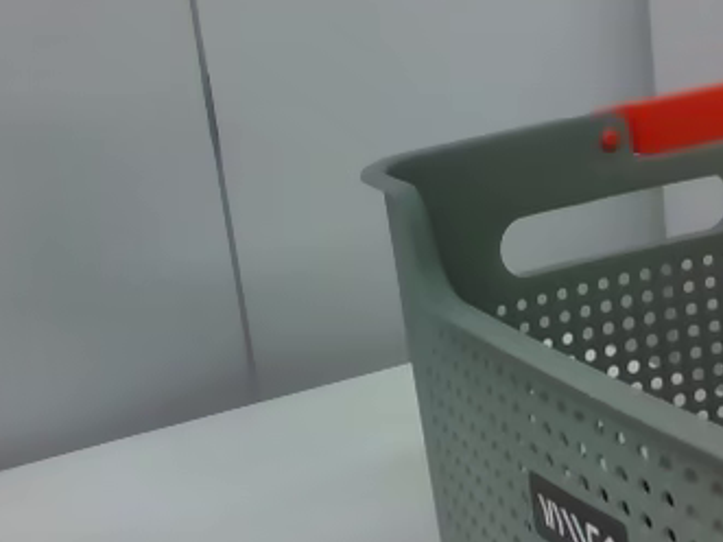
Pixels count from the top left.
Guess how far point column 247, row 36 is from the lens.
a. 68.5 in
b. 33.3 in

b

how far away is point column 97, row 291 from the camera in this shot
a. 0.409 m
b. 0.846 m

b

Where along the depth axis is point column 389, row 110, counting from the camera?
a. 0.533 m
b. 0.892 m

b

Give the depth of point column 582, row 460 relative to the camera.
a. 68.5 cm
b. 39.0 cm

b

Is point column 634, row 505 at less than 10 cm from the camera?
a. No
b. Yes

a

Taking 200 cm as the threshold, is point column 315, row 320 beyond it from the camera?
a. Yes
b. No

b

